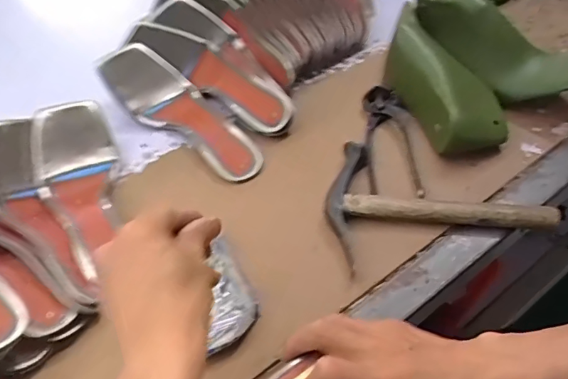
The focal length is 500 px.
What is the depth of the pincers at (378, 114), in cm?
56.3
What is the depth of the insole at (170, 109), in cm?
58.1
